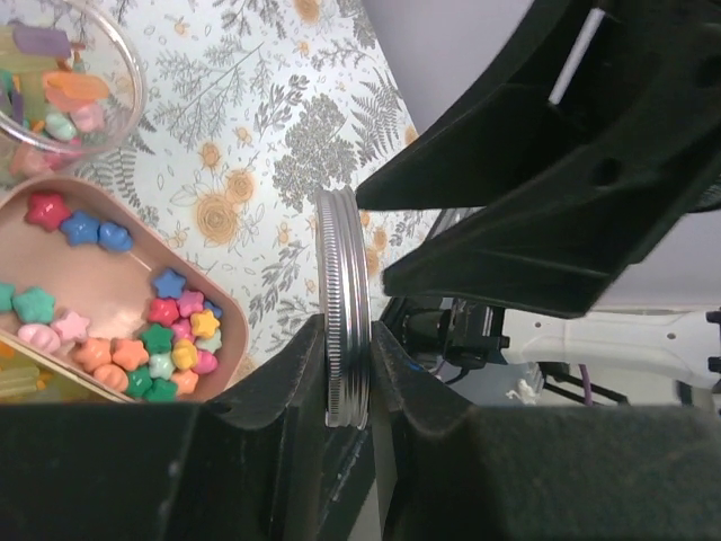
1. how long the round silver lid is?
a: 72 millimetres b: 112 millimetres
a
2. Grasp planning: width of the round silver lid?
13 millimetres
